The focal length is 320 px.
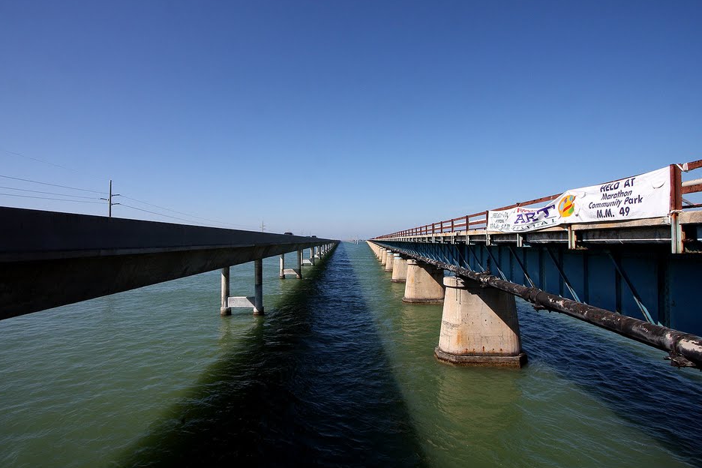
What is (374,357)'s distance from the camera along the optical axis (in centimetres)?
1710

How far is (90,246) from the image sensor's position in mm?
6290

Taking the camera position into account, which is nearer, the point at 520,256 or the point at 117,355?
the point at 520,256

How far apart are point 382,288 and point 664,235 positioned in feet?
119

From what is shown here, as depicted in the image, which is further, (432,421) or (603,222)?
(432,421)

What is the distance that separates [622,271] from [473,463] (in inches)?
261

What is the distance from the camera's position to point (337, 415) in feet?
37.4

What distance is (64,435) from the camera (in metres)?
9.58

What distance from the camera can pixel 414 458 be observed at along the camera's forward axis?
9228mm

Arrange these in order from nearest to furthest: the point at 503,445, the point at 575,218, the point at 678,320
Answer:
1. the point at 678,320
2. the point at 575,218
3. the point at 503,445

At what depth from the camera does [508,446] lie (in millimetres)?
9985

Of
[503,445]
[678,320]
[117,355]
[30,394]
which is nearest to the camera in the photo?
[678,320]

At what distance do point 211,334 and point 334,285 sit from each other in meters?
25.1

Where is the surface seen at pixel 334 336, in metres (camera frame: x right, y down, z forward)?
(-1.15, 6.78, 20.67)

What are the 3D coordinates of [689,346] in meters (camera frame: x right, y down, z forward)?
(5.94, 2.00, 5.70)

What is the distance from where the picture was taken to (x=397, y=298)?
1332 inches

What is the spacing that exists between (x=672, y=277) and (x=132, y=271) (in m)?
12.4

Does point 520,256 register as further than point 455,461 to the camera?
Yes

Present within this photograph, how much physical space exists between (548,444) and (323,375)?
8.87m

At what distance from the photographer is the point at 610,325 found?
7522 mm

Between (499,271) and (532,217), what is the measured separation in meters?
3.94

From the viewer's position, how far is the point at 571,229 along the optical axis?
8408 mm

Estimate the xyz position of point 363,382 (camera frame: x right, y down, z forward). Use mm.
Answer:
(531, 6715, 14181)
